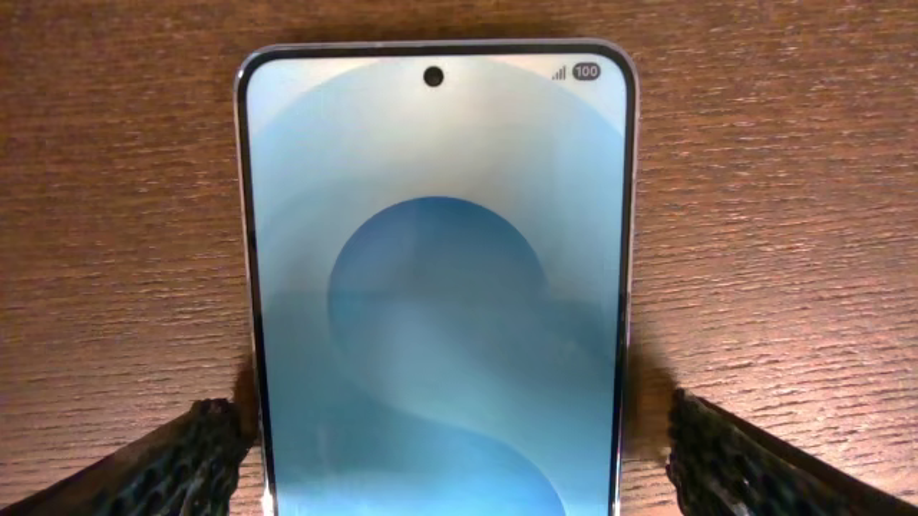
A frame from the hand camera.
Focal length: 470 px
Tell me the distance from the viewpoint to the phone at (438, 151).
A) 3.2 inches
B) 5.4 inches
-> A
For the phone at (438, 151), give the up-or-down offset from the gripper's boresight in the wrist image.
A) up by 2.1 inches
B) down by 2.1 inches
-> A
Need the left-right offset of the phone at (438, 151) wrt the fingertips.
-> Left by 0.1 inches.
